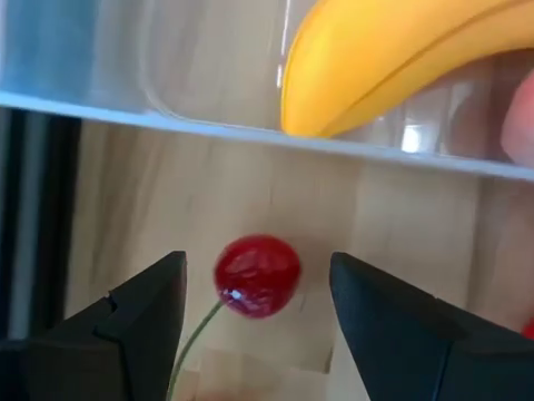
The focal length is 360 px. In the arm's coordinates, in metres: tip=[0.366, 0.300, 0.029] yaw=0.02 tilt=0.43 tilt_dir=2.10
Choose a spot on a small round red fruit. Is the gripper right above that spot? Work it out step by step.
Small round red fruit: pixel (256, 274)
Going straight down, the gripper lands at: (260, 267)
Gap right in the image: about 0.000 m
Gap up in the image: about 0.000 m
Image right, in the arm's axes = (cos(yaw), sin(yaw)) = (cos(0.02), sin(0.02)) = (1.000, 0.020)
Image up, in the arm's axes = (-sin(yaw), cos(yaw)) = (-0.020, 1.000)
Move = gap right * image right + gap up * image up = 0.000 * (1.000, 0.020) + 0.000 * (-0.020, 1.000) = (0.000, 0.000) m
New position = tip + move = (0.366, 0.300) + (0.000, 0.000) = (0.366, 0.300) m
Length of the move = sqrt(0.000^2 + 0.000^2) = 0.000 m
Lined up (within 0.02 m)? 0.000 < 0.02, so yes
